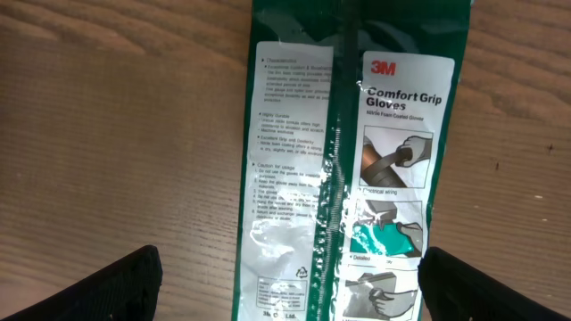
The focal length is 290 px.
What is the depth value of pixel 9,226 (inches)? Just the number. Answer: 8.3
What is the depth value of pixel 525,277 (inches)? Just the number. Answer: 8.3
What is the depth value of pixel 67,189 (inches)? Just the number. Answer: 8.2
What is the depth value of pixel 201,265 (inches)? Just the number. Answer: 8.4
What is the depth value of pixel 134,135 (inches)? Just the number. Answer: 8.0
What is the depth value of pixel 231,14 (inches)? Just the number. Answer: 7.6
